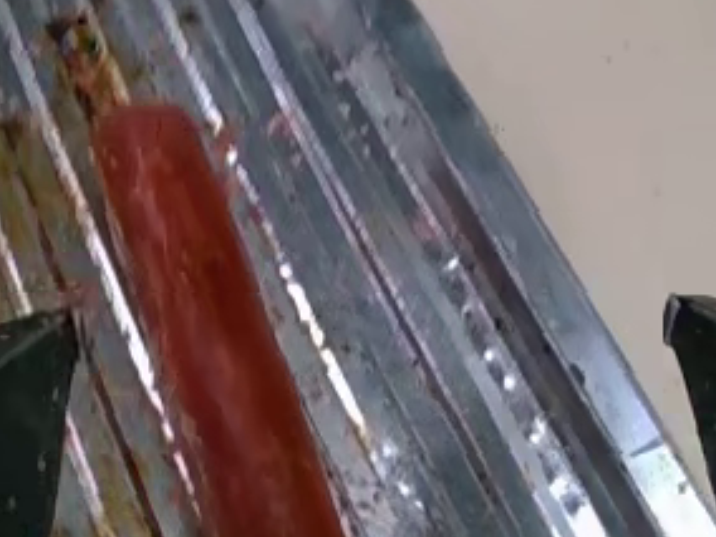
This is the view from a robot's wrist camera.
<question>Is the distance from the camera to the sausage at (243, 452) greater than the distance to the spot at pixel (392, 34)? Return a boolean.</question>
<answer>False</answer>
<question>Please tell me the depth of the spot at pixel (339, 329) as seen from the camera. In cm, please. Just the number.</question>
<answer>14.9</answer>
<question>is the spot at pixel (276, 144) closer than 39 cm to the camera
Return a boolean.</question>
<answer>True</answer>
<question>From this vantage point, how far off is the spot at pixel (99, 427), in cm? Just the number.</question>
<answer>13.5</answer>
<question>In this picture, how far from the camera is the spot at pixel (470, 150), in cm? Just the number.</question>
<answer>16.3</answer>
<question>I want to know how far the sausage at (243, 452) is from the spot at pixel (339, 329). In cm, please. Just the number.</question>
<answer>2.6</answer>
